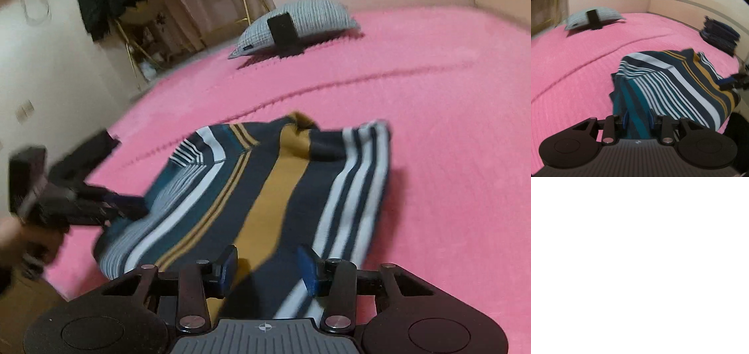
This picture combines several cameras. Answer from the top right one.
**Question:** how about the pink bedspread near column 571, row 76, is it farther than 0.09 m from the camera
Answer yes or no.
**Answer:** Yes.

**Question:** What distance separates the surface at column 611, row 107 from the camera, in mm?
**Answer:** Somewhere near 192 mm.

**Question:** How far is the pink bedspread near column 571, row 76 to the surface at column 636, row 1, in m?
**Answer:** Looks like 1.508 m.

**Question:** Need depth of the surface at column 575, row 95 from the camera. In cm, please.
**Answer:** Depth: 19.8 cm.

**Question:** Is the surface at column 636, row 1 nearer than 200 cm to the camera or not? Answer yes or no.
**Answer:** Yes.

